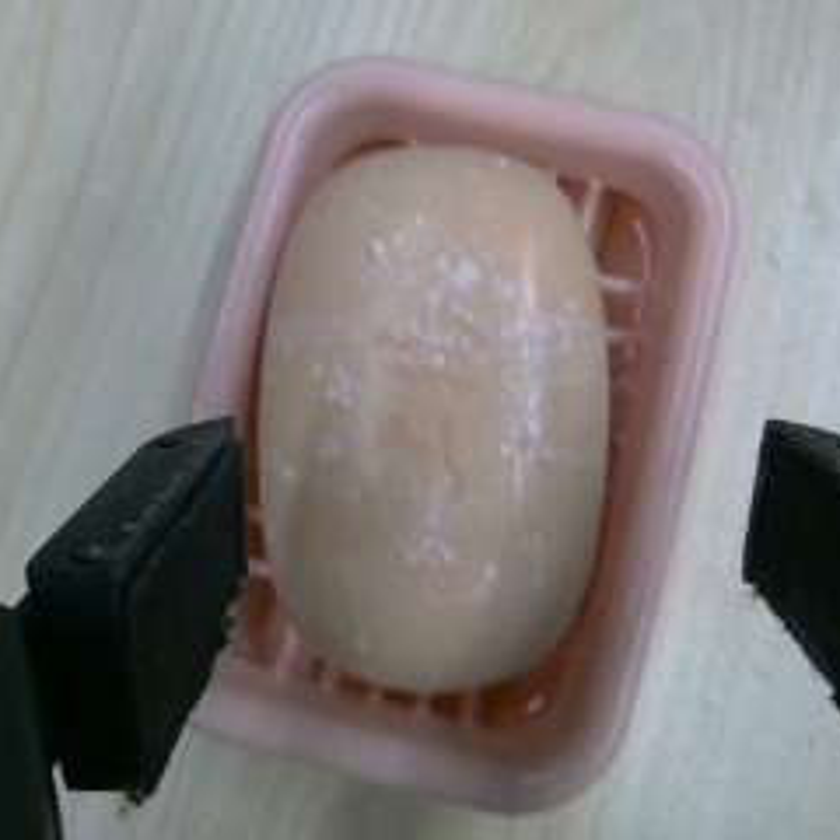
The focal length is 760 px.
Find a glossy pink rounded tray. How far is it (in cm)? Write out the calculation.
Pixel: (498, 747)
Edges: (368, 778), (517, 87)
Size in pixels = √((517 - 368)² + (778 - 87)²) = 707 px
Real size ≈ 12.3 cm
Depth = focal length × real size / size in pixels = 760 × 12.3 / 707 = 13.2 cm
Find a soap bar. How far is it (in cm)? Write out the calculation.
Pixel: (432, 355)
Edges: (434, 148), (434, 691)
Size in pixels = 691 - 148 = 543 px
Real size ≈ 8.9 cm
Depth = focal length × real size / size in pixels = 760 × 8.9 / 543 = 12.5 cm
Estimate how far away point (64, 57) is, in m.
0.172
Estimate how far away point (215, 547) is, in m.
0.087
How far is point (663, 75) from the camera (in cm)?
16.6
